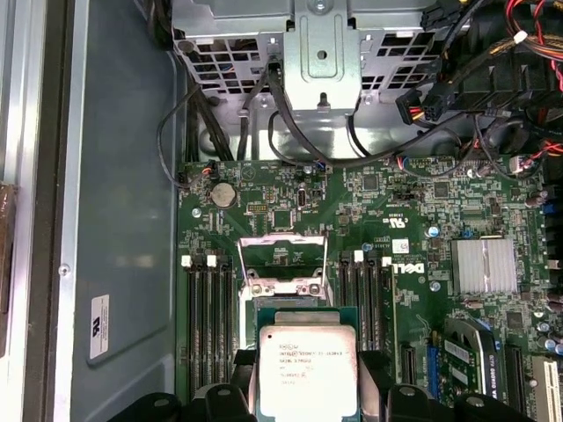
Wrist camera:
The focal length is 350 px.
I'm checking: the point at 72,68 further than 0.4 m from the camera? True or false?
false

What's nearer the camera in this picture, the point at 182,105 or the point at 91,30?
the point at 91,30

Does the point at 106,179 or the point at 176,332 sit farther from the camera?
the point at 176,332

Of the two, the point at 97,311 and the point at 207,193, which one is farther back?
the point at 207,193

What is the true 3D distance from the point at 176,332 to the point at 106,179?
0.154 m

